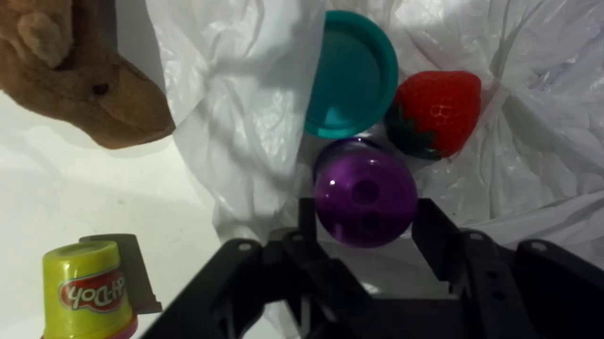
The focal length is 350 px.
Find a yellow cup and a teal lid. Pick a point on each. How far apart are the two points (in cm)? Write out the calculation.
Yellow cup: pixel (87, 304), depth ≈ 18.5 cm
Teal lid: pixel (357, 71), depth ≈ 14.0 cm
Gap in the image plane ≈ 17.7 cm
Depth gap = 18.5 − 14.0 = 4.5 cm
Total distance = √(gap in the image plane² + depth gap²) = √(17.7² + 4.5²) = 18.3 cm
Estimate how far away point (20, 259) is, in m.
0.231
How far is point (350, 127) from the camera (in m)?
0.143
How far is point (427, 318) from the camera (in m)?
0.089
